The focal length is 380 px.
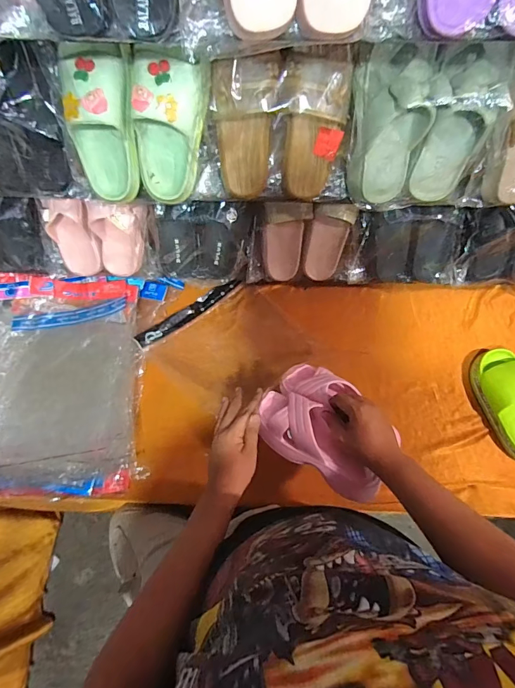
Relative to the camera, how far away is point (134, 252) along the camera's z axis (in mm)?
789

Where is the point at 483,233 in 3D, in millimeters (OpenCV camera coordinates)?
(450, -221, 757)

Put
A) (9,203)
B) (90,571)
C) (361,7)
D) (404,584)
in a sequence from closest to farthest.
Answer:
(404,584) < (361,7) < (9,203) < (90,571)

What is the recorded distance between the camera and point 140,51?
49.1cm

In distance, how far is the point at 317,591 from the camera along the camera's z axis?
0.28 meters

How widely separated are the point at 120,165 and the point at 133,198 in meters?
0.05

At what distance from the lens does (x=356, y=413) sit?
1.980ft

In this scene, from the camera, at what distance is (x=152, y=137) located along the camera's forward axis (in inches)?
21.73

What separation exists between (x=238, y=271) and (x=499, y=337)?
2.068 feet

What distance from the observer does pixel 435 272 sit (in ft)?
2.64

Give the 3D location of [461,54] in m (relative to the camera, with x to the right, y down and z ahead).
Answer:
(0.271, -0.386, 0.495)

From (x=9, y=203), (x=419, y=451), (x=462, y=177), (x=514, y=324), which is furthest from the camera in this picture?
(x=514, y=324)

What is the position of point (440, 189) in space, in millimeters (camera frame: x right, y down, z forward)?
(286, -243, 589)

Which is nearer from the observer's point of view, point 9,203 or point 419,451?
point 9,203

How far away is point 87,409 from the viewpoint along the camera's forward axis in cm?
80.0

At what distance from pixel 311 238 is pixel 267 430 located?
0.41 meters

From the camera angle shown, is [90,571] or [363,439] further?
[90,571]

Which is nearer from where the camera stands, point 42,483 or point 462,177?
point 462,177

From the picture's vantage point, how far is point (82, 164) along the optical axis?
22.60 inches

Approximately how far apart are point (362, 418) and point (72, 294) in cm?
70.9

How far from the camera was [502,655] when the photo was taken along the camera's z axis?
0.20 meters

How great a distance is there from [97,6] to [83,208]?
39.2cm

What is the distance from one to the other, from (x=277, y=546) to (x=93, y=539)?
1318 mm
